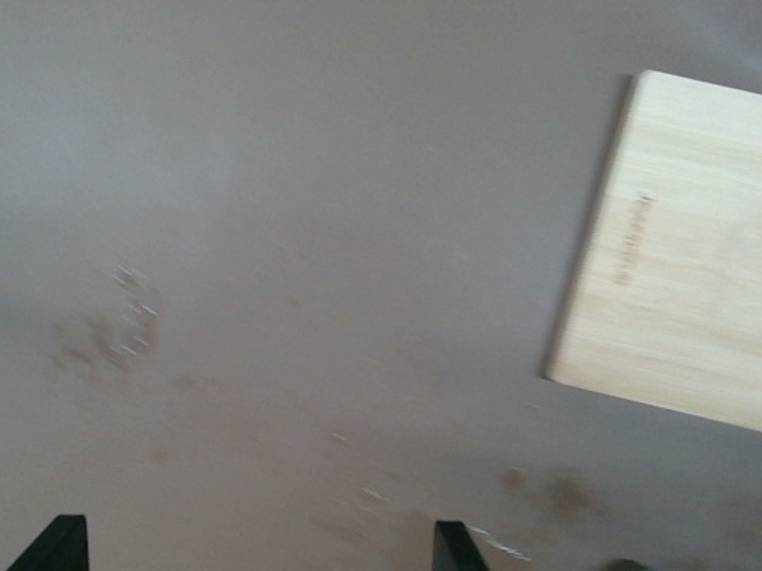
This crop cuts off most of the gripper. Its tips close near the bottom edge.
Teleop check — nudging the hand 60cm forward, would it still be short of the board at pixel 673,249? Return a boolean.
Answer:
false
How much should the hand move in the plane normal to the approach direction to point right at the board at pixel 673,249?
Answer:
right by 29cm / up by 10cm
